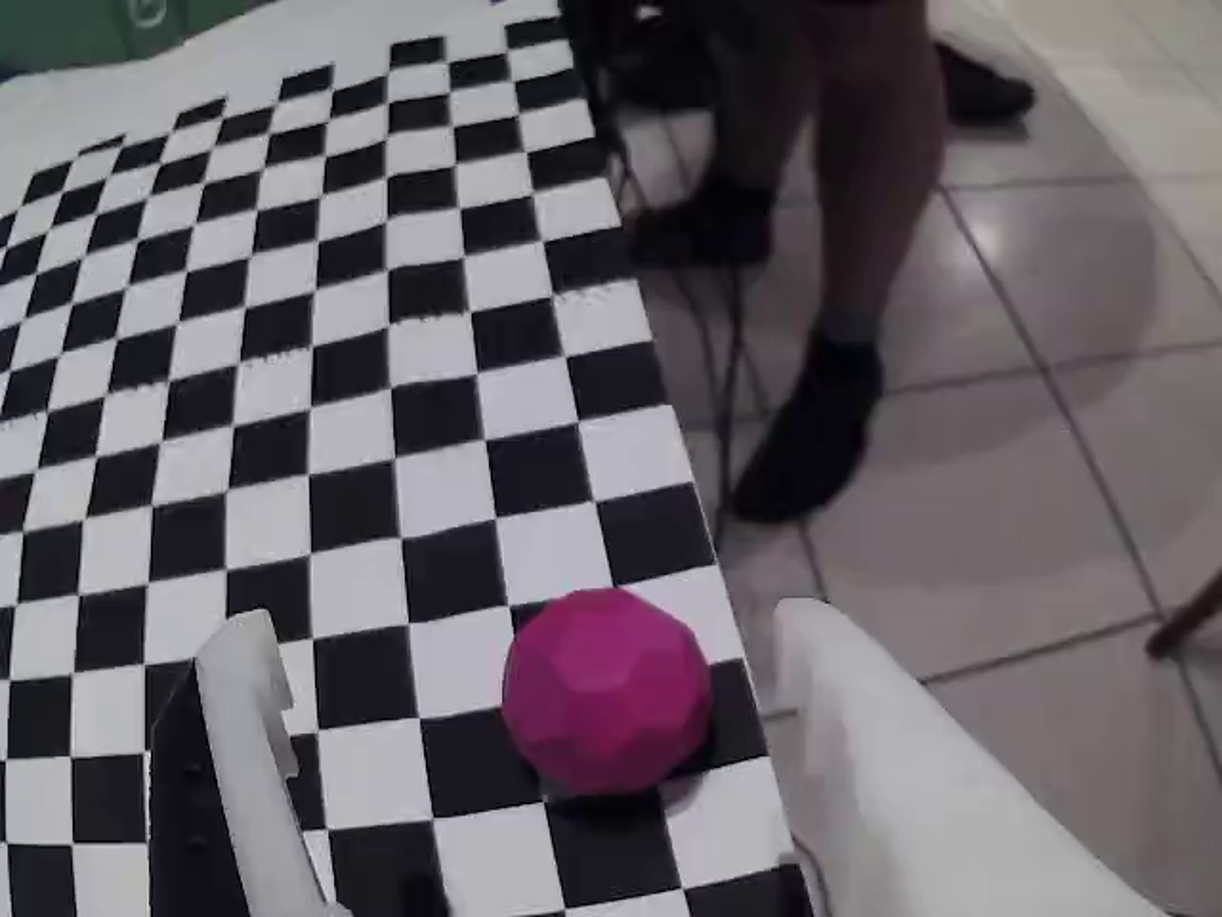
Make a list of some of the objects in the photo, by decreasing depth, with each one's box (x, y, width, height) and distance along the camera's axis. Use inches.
- checkered cloth: [0, 10, 808, 907], 9.3 in
- magenta faceted ball: [502, 588, 210, 207], 6.0 in

